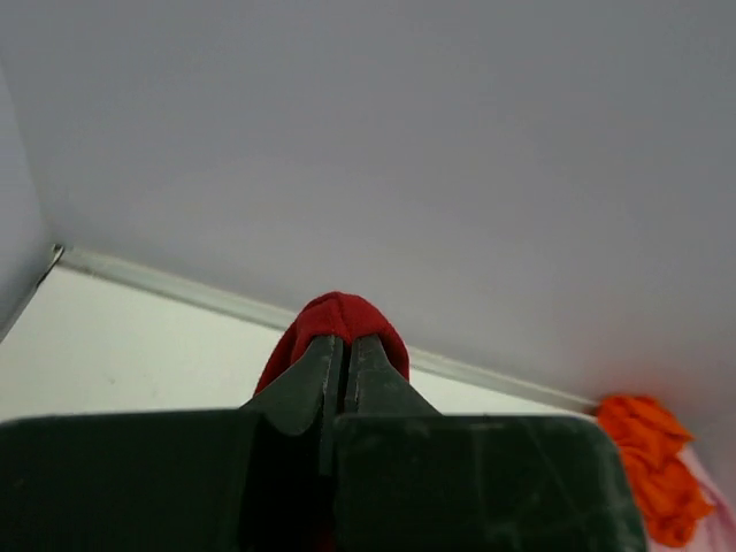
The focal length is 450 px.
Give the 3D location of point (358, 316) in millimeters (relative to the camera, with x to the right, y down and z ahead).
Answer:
(-4, 10, 134)

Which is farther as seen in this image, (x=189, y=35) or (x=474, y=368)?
(x=474, y=368)

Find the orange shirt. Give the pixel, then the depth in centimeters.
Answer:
(650,460), 72.2 centimeters

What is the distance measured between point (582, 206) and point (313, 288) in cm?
36.5

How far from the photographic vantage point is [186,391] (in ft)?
1.893

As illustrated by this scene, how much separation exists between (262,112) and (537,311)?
17.62 inches

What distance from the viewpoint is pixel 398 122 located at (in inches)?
16.69

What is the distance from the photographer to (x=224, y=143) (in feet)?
1.517

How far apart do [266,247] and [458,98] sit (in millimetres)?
311

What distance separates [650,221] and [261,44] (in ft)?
1.419

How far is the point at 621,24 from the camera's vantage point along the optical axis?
0.337 metres

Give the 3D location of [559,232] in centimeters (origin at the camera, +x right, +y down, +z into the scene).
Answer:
(21.5, -5.7, 51.3)

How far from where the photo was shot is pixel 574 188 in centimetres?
46.3

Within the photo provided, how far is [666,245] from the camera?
1.680 feet

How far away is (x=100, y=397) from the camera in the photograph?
535mm

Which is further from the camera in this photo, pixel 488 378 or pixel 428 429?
pixel 488 378

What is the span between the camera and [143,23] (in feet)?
1.226

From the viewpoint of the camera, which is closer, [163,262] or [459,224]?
[459,224]
